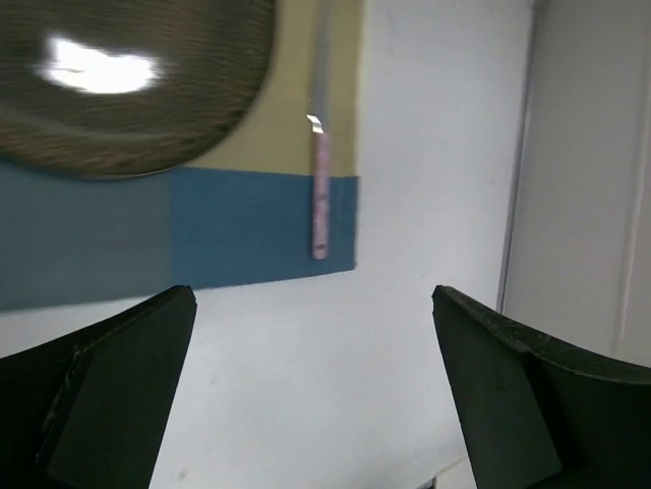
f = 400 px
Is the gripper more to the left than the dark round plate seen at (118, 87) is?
no
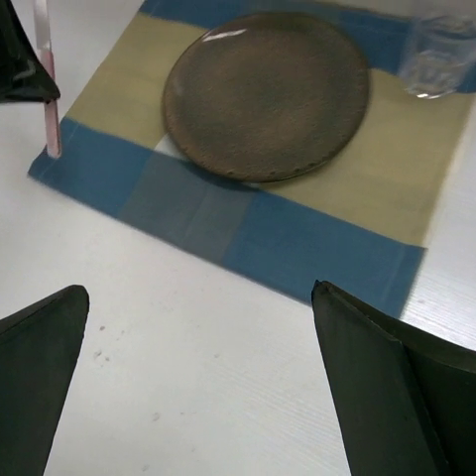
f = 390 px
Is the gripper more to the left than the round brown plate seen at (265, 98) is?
yes
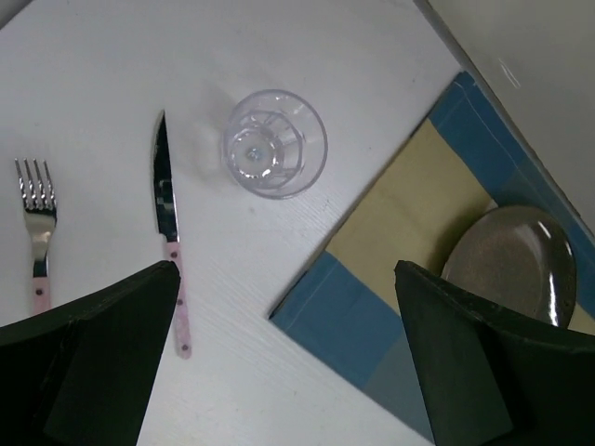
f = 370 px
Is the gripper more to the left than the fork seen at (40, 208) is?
no
